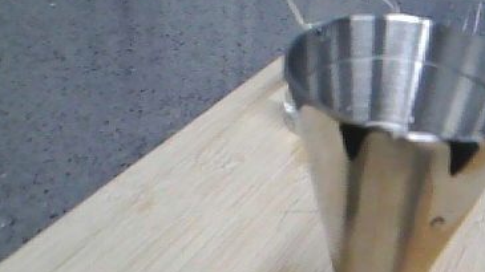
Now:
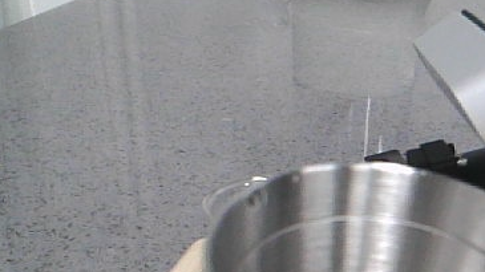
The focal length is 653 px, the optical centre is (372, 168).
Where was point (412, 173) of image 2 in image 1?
moved
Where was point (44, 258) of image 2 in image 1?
[158, 52]
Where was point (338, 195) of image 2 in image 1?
moved
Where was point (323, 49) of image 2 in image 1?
out of view
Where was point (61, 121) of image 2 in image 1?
out of view
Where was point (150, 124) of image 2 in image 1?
out of view
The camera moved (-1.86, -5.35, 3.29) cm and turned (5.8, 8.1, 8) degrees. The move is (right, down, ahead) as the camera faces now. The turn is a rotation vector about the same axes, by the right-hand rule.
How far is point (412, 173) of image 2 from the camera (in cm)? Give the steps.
In image 1: it moved, so can't triangulate
Estimated depth ≈ 10.8 cm
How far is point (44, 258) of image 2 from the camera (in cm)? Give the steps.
In image 1: (158, 52)
Lens distortion: small
Without the rotation = (158, 52) rotated by (-5.8, -8.1, -8) degrees = (43, 153)
Parallax in y = 153 − 258 = -105 px
Pixels from centre = 153 − 168 = -15 px
Depth = (focal length × move down − pixels from centre × move ahead) / parallax = (653 × (-5.35) − (-15) × 3.29) / (-105) = (-3493.55 − (-49.35)) / (-105) = -3444.2 / (-105) = 32.8 cm
